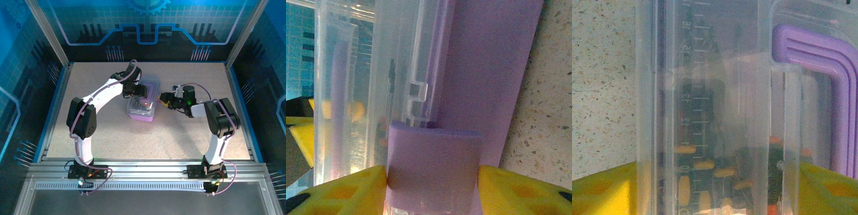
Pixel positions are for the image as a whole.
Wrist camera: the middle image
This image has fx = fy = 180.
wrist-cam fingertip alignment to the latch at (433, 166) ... Right by 0 centimeters; up by 1 centimeter.
